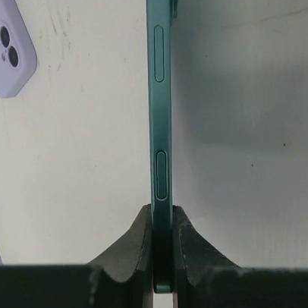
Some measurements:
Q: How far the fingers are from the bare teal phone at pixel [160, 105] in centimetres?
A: 6.1
